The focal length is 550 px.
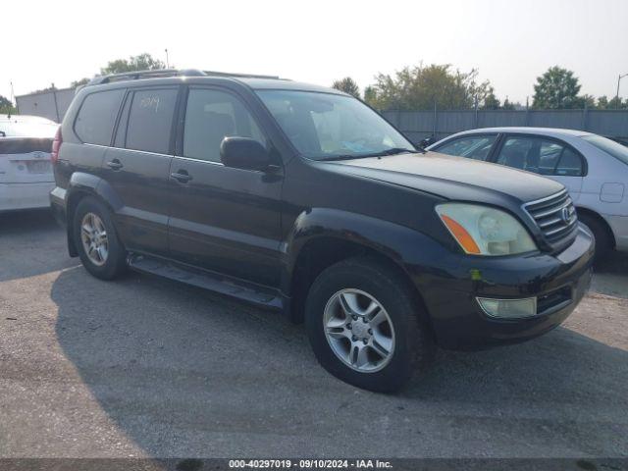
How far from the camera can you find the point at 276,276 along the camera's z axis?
3756 mm

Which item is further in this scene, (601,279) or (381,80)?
(381,80)

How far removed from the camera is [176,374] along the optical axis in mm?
3576

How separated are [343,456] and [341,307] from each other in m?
0.92

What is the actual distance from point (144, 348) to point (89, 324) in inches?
28.6

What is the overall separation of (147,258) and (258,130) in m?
1.82

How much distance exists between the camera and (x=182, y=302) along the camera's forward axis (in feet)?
16.0

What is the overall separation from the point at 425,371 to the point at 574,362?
1264 millimetres

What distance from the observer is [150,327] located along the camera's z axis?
14.2 feet

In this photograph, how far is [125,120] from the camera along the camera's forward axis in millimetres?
4996

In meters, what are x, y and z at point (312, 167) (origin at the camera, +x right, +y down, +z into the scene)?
(-0.01, -0.43, 3.50)

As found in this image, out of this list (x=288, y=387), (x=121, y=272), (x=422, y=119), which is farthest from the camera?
(x=422, y=119)

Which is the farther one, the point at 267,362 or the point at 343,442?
the point at 267,362

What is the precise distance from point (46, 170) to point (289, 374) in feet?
18.1

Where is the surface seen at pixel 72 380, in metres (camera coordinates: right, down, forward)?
(-1.53, 0.92, 3.49)

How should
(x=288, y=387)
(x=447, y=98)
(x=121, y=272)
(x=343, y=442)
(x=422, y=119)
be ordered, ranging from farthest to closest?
(x=447, y=98) → (x=422, y=119) → (x=121, y=272) → (x=288, y=387) → (x=343, y=442)

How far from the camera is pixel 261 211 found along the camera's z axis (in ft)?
12.3

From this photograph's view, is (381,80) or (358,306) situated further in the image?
(381,80)

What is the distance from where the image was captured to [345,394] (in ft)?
10.9

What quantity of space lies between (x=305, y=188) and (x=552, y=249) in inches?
59.3

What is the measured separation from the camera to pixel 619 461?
270 centimetres

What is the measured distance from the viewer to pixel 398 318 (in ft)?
10.0

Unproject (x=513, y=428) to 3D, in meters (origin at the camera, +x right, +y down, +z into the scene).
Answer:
(1.08, 1.05, 2.99)
